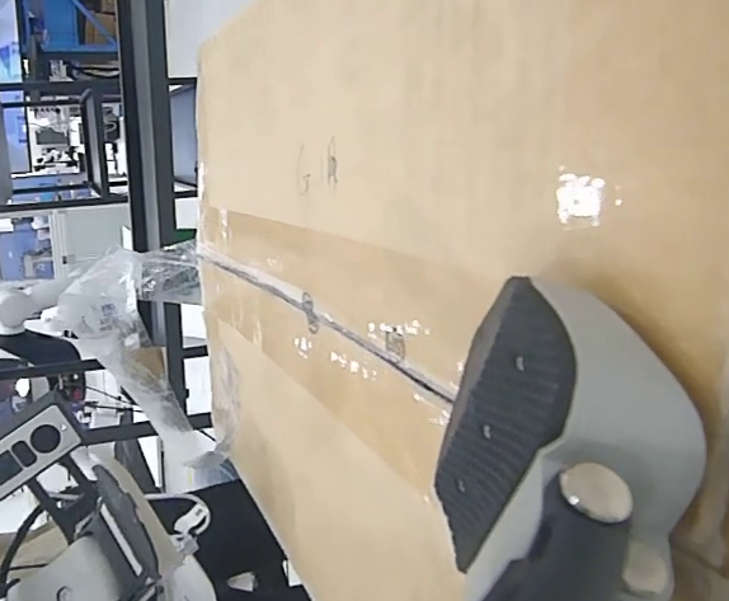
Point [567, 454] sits 8.7 cm from the camera.
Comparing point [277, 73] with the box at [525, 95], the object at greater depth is point [277, 73].
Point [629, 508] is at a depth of 8.1 cm.
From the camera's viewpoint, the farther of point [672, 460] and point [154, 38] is point [154, 38].
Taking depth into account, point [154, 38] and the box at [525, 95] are 80.7 cm apart.
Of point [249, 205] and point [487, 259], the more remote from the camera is point [249, 205].
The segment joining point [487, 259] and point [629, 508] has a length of 6.0 cm.
